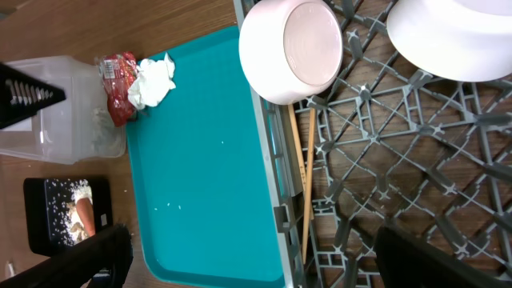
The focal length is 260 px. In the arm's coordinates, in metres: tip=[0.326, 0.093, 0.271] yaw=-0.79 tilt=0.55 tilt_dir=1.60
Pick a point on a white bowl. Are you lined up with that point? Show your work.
White bowl: at (290, 47)
Going straight down, the gripper lands at: (339, 157)
Error right in the picture ≈ -0.032 m
Error up in the picture ≈ 0.114 m
Picture right, in the arm's axes = (cos(yaw), sin(yaw)) = (cos(-0.79), sin(-0.79)) = (0.704, -0.710)
Picture up, in the arm's axes = (-sin(yaw), cos(yaw)) = (0.710, 0.704)
Move = error right × picture right + error up × picture up = -0.032 × (0.704, -0.710) + 0.114 × (0.710, 0.704) = (0.058, 0.103) m
New position = tip + move = (0.326, 0.093) + (0.058, 0.103) = (0.384, 0.196) m
Distance to move = √(0.058² + 0.103²) = 0.118 m
Lined up (within 0.02 m)? 0.118 ≥ 0.02, so no
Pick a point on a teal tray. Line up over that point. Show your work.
Teal tray: at (209, 234)
Going straight down, the gripper lands at: (339, 157)
Error right in the picture ≈ -0.209 m
Error up in the picture ≈ -0.146 m
Picture right, in the arm's axes = (cos(yaw), sin(yaw)) = (cos(-0.79), sin(-0.79)) = (0.704, -0.710)
Picture up, in the arm's axes = (-sin(yaw), cos(yaw)) = (0.710, 0.704)
Move = error right × picture right + error up × picture up = -0.209 × (0.704, -0.710) + (-0.146) × (0.710, 0.704) = (-0.251, 0.046) m
New position = tip + move = (0.326, 0.093) + (-0.251, 0.046) = (0.075, 0.139) m
Distance to move = √((-0.251)² + 0.046²) = 0.255 m
Lined up before the move (within 0.02 m)? 0.255 ≥ 0.02, so no
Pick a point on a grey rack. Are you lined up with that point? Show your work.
Grey rack: at (413, 126)
Going straight down, the gripper lands at: (339, 157)
Error right in the picture ≈ 0.083 m
Error up in the picture ≈ 0.040 m
Picture right, in the arm's axes = (cos(yaw), sin(yaw)) = (cos(-0.79), sin(-0.79)) = (0.704, -0.710)
Picture up, in the arm's axes = (-sin(yaw), cos(yaw)) = (0.710, 0.704)
Move = error right × picture right + error up × picture up = 0.083 × (0.704, -0.710) + 0.040 × (0.710, 0.704) = (0.087, -0.031) m
New position = tip + move = (0.326, 0.093) + (0.087, -0.031) = (0.413, 0.062) m
Distance to move = √(0.087² + (-0.031)²) = 0.092 m
Lined up (within 0.02 m)? 0.092 ≥ 0.02, so no
